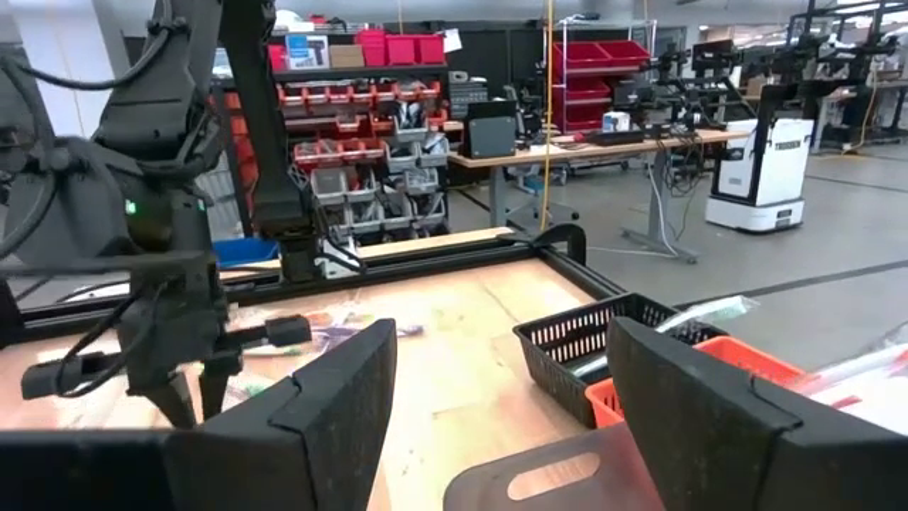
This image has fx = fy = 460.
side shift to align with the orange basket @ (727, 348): right by 0.211 m
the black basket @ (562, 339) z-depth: 0.447 m
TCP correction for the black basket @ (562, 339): right by 0.092 m and down by 0.176 m
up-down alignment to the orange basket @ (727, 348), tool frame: down by 0.144 m
